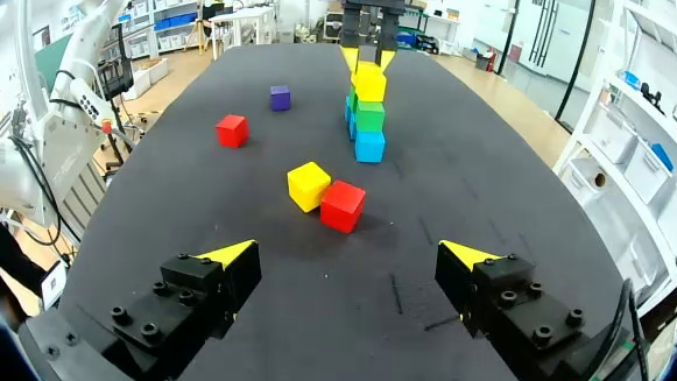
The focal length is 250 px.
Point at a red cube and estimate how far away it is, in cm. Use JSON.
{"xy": [343, 200], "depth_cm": 20.4}
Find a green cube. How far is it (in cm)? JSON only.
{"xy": [371, 113], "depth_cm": 27.6}
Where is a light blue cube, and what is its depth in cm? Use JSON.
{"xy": [371, 142], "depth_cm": 28.1}
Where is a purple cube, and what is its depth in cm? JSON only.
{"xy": [277, 91], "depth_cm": 35.8}
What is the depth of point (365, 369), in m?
0.120
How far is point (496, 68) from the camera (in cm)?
393.8
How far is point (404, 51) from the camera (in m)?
0.788
